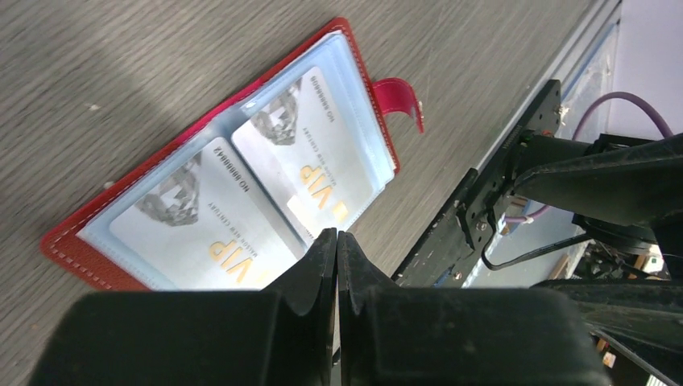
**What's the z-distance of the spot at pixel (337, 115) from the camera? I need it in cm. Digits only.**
18

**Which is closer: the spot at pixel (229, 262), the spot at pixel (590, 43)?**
spot at pixel (229, 262)

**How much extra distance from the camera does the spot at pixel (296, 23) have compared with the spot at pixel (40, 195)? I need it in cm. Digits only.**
4

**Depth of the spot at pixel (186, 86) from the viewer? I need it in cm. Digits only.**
13

